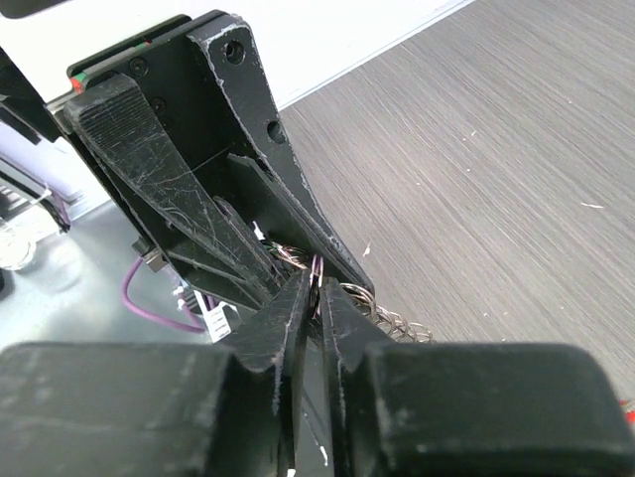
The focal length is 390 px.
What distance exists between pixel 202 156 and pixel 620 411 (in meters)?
0.159

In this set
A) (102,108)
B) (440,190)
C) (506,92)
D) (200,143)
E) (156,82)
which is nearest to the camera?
(102,108)

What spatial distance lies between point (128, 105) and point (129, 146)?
0.012 metres

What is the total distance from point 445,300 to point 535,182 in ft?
0.692

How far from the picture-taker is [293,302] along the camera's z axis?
0.112 metres

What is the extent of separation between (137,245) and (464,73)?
0.622 meters

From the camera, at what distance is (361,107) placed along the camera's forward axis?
2.140 feet

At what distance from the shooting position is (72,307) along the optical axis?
0.598m

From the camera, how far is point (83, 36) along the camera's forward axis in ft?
0.411

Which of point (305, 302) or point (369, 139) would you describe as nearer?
point (305, 302)

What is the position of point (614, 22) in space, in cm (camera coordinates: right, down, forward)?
(47.8, -34.8, 62.3)

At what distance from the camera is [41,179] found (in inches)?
25.28

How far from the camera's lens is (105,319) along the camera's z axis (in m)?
0.574

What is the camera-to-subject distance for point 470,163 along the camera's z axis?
56.1 cm

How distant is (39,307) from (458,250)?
64.3 centimetres

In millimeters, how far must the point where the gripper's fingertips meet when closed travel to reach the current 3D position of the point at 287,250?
25

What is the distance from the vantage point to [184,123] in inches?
5.95

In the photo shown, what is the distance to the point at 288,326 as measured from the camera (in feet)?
0.312

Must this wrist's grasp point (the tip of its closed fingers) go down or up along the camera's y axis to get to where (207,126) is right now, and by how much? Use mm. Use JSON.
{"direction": "up", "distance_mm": 64}

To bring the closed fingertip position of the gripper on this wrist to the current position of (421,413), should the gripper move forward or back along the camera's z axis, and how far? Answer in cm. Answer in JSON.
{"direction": "back", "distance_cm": 11.5}

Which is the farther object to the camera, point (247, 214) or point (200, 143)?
point (247, 214)

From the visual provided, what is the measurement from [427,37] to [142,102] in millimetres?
701

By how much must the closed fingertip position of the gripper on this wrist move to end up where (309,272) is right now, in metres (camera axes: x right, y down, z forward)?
(-0.001, -0.005, 0.001)

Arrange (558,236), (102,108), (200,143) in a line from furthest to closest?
(558,236), (200,143), (102,108)

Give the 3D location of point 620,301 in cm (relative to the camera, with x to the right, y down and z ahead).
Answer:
(34.5, 7.2, 43.9)

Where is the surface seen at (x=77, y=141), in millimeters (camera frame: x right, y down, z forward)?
(-85, -34, 135)

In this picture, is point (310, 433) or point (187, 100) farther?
point (310, 433)
